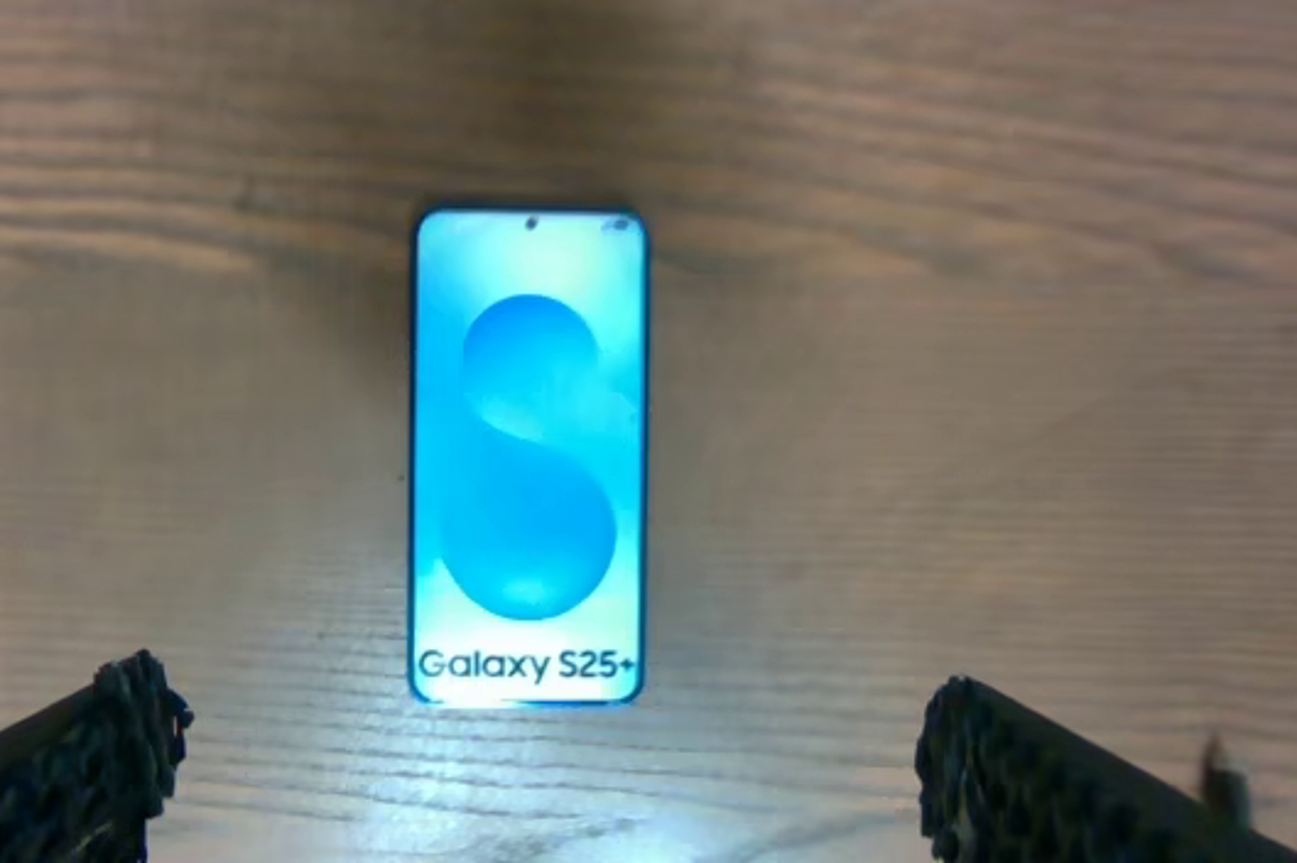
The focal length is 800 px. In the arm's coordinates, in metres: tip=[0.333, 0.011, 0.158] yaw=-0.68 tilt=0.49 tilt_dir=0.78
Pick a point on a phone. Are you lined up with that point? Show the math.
Phone: at (528, 273)
Where the gripper would land: (513, 563)
Gap right in the image ≈ 0.004 m
Gap up in the image ≈ 0.092 m
Image right, in the arm's axes = (cos(yaw), sin(yaw)) = (cos(-0.68), sin(-0.68)) = (0.778, -0.629)
Image up, in the arm's axes = (-sin(yaw), cos(yaw)) = (0.629, 0.778)
Move = gap right × image right + gap up × image up = 0.004 × (0.778, -0.629) + 0.092 × (0.629, 0.778) = (0.061, 0.069) m
New position = tip + move = (0.333, 0.011) + (0.061, 0.069) = (0.394, 0.080) m
Distance to move = √(0.061² + 0.069²) = 0.092 m
Lined up (within 0.02 m)? 0.092 ≥ 0.02, so no
